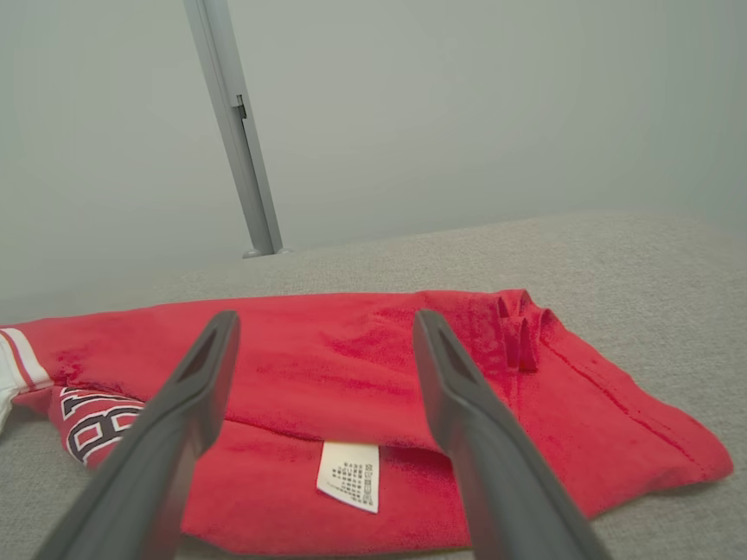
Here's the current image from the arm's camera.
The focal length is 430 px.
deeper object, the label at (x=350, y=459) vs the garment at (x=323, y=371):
the garment
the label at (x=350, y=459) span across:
2.5 centimeters
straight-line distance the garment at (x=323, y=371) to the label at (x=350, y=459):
5.1 centimeters
